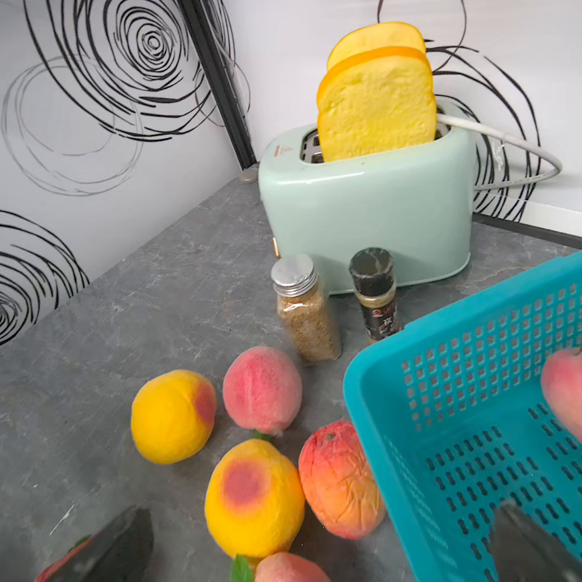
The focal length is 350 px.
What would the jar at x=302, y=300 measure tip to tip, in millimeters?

114 mm

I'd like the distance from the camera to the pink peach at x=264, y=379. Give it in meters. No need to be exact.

0.31 m

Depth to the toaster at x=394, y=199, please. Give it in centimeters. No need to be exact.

35 cm

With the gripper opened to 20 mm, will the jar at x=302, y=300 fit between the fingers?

no

